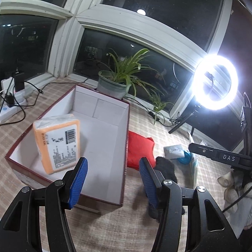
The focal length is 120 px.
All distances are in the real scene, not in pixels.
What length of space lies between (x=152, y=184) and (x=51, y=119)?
0.188 m

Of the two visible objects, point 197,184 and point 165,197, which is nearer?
point 165,197

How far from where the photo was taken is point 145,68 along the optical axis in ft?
1.834

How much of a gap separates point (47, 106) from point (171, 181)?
0.431m

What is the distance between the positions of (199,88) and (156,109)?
0.232 metres

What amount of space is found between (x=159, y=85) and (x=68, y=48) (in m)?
0.525

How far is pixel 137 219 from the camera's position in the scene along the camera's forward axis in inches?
8.24

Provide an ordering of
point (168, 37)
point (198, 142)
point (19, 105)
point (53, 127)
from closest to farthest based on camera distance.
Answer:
point (53, 127) → point (19, 105) → point (168, 37) → point (198, 142)

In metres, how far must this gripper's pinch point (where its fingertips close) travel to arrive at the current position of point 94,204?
0.082

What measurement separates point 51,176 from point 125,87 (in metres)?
0.409

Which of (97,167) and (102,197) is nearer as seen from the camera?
(102,197)

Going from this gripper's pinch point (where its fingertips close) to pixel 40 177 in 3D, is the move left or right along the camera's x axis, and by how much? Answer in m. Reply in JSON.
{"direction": "left", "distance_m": 0.097}

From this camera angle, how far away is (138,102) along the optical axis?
651mm

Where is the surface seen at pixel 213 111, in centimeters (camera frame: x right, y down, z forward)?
(59.8, -10.3, 64.7)

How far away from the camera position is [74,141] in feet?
0.692

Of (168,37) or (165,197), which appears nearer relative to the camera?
(165,197)

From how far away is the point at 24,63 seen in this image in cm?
30.3

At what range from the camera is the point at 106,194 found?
0.761ft

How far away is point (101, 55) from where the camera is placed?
1.793 ft

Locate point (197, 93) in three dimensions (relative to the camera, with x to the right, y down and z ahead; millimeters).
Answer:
(318, -145, 448)

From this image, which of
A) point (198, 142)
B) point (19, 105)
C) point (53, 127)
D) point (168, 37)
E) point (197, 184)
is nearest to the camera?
point (53, 127)

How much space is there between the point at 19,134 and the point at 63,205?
301 mm

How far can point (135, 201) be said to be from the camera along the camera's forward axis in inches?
9.60

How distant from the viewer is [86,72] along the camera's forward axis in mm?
609

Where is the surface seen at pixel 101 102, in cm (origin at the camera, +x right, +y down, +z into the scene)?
(-7.9, -7.8, 37.8)

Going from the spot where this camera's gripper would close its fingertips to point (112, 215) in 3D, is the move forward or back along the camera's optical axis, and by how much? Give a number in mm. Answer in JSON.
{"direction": "forward", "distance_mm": 70}

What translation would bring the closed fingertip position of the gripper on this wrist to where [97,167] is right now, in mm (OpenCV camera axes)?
(-55, 65, 145)
